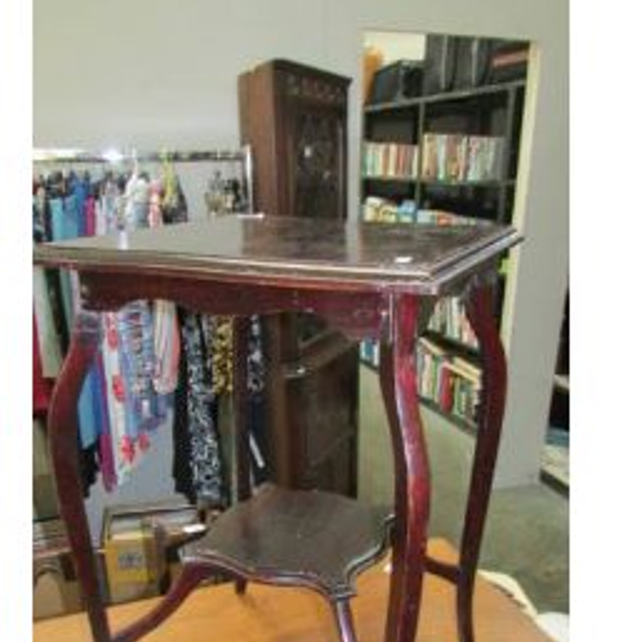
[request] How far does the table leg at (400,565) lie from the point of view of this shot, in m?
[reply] 0.91
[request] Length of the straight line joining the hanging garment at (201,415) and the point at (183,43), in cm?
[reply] 102
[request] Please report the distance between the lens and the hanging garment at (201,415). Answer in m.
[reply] 2.24
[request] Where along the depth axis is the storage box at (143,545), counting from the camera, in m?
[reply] 2.29
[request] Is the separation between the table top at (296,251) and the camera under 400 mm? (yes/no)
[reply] no
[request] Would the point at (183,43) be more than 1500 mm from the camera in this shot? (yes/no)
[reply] yes
